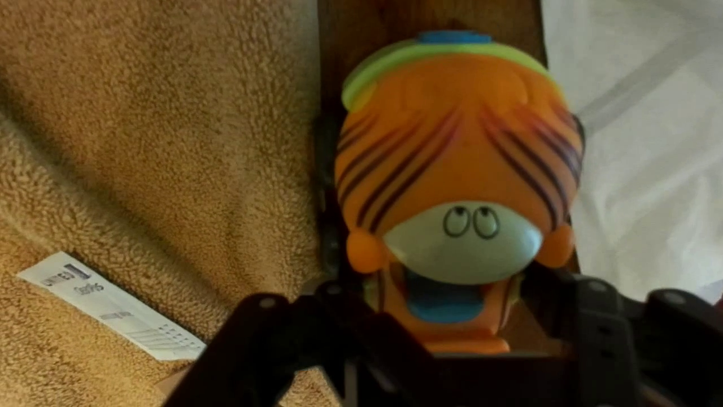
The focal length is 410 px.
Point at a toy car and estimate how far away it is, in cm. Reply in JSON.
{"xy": [448, 159], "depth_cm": 11.6}
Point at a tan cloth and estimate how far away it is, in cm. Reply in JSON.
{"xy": [159, 89], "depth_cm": 15.0}
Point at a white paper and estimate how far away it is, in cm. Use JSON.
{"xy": [61, 275], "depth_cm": 17.2}
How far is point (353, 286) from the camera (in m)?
0.130
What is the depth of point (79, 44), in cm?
14.0
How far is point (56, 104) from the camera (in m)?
0.151
